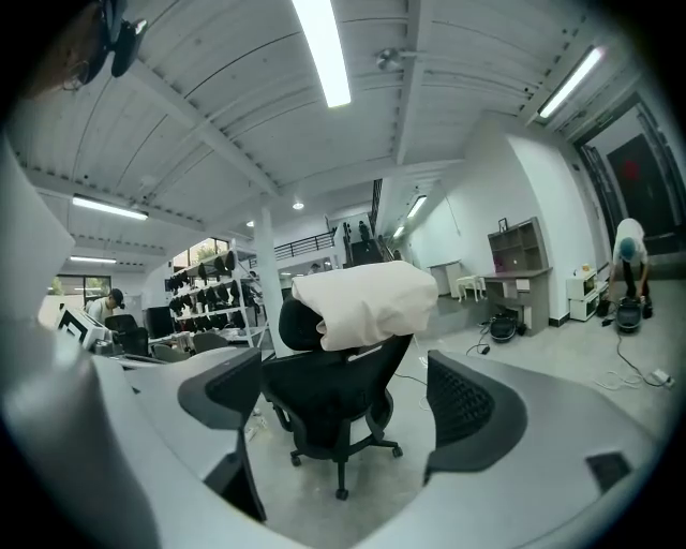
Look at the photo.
the spot at pixel (414,149)-the spot at pixel (381,384) closer to camera = spot at pixel (381,384)
line length the spot at pixel (414,149) to the spot at pixel (381,384) (centimetres) = 303
the spot at pixel (210,154) depth from viewpoint (centimetres) = 141
the spot at pixel (438,235) depth value (centimetres) = 382
farther item, the spot at pixel (451,168) vs the spot at pixel (232,282) = spot at pixel (451,168)
depth reading for the spot at pixel (241,329) (centimetres) = 196
real distance the spot at pixel (438,235) to the spot at pixel (451,168) (centimetres) = 174
